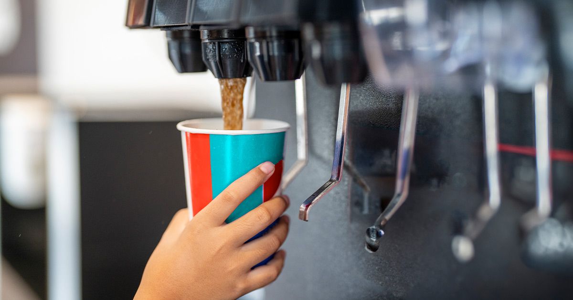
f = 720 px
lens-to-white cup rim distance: 61.8 centimeters
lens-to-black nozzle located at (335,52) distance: 41.7 centimeters
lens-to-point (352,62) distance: 42.0 centimeters
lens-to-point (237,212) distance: 54.2 centimeters
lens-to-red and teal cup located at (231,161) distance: 53.3 centimeters
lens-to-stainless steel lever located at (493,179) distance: 46.7 centimeters
